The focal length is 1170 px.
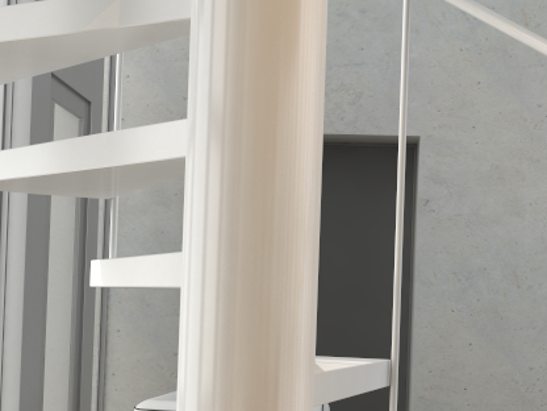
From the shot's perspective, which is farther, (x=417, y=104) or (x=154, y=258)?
(x=417, y=104)

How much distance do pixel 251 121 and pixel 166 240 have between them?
207 inches

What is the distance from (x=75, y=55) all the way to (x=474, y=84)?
4.98 metres

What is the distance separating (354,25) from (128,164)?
508 centimetres

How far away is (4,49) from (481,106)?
16.5ft

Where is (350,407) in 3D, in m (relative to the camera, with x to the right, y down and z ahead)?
(0.47, 1.22, 7.02)

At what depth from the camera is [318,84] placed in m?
1.68

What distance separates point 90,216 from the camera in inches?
236

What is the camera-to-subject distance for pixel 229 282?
63.2 inches

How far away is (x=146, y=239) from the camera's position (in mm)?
6844

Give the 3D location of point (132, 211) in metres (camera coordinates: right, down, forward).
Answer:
(-0.83, 0.04, 6.86)

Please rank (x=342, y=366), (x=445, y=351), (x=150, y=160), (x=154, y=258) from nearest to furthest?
(x=150, y=160) → (x=154, y=258) → (x=342, y=366) → (x=445, y=351)

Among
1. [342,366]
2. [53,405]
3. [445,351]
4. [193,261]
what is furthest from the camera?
[445,351]

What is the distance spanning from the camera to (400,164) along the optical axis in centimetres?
265

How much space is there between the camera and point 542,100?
6.75m

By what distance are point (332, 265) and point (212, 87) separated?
18.1 feet

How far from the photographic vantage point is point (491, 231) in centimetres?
671

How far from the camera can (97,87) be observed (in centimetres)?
613

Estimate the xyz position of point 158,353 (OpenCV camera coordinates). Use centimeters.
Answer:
(-67, 87, 678)

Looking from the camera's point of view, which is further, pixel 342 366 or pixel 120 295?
pixel 120 295

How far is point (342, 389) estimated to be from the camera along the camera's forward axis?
7.28ft

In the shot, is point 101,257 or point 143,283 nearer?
point 143,283

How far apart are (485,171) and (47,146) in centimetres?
488
